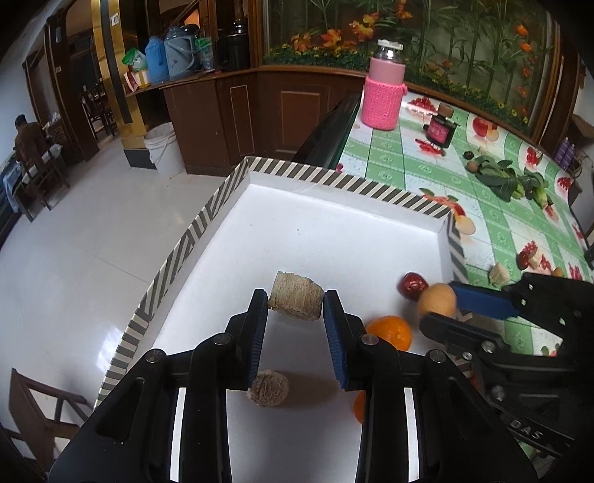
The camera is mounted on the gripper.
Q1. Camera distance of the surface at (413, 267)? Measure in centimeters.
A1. Somewhere near 19.3 cm.

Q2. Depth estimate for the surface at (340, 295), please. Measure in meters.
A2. 0.175 m, roughly.

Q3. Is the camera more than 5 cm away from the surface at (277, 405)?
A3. yep

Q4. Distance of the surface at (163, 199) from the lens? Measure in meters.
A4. The camera is 1.402 m from the surface at (163, 199).

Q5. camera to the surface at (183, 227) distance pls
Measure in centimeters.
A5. The camera is 124.1 cm from the surface at (183, 227).

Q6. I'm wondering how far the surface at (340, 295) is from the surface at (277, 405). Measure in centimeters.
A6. I'd say 9.7 cm.

